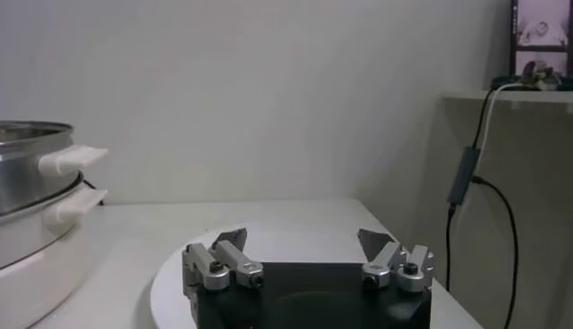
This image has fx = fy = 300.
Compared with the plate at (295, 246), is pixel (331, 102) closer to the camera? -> no
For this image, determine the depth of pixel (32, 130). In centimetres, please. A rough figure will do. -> 45 cm
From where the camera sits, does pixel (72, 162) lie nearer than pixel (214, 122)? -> yes
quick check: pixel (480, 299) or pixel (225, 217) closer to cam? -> pixel (225, 217)
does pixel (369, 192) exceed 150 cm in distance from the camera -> no
